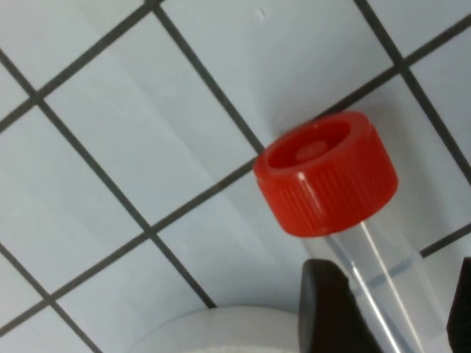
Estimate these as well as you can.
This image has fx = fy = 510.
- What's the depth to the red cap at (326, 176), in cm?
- Approximately 10.6cm.
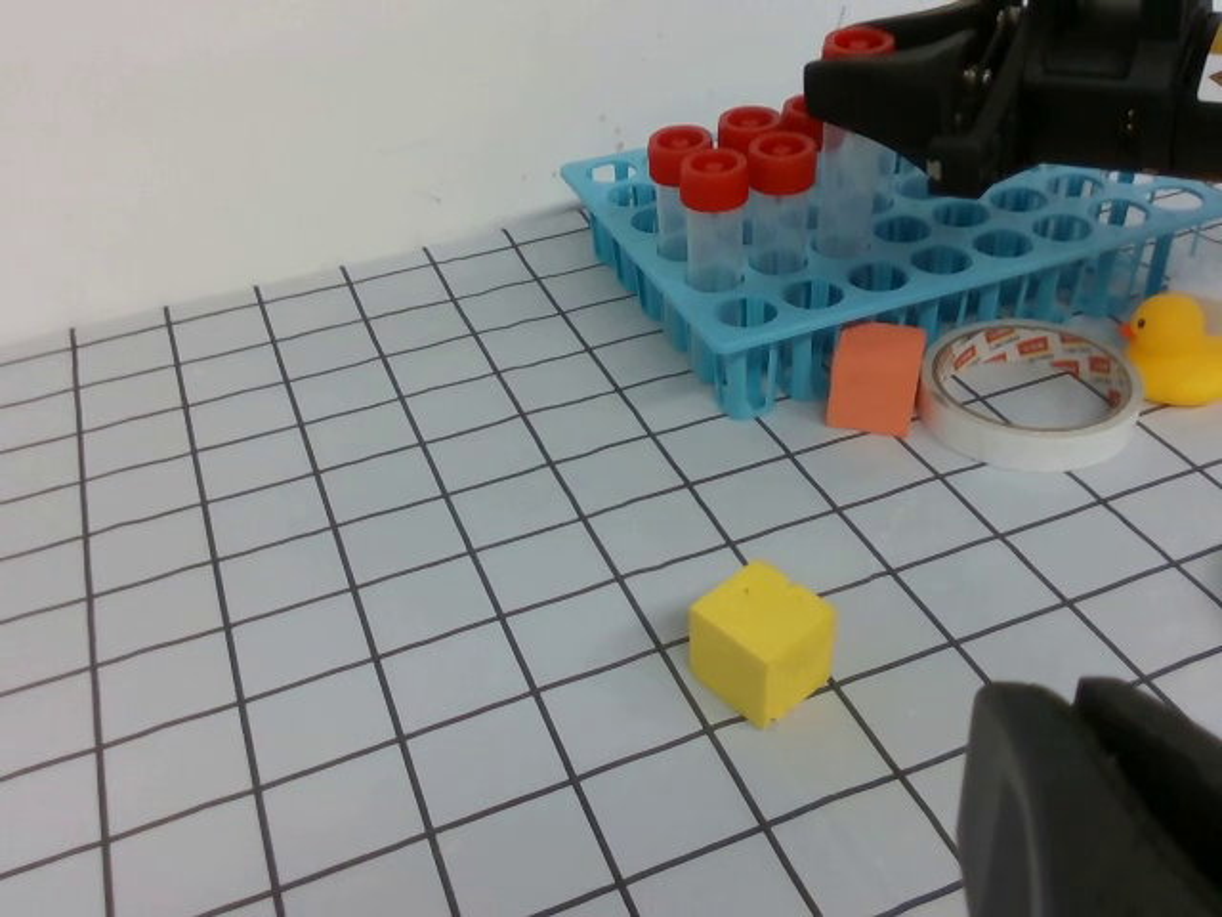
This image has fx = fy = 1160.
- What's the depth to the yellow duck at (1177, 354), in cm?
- Approximately 50.9cm.
